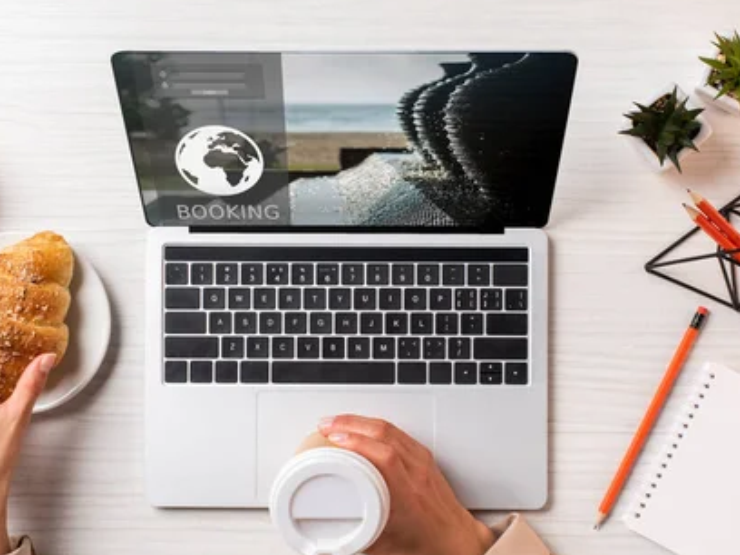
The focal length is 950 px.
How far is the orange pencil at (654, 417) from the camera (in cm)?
88.9
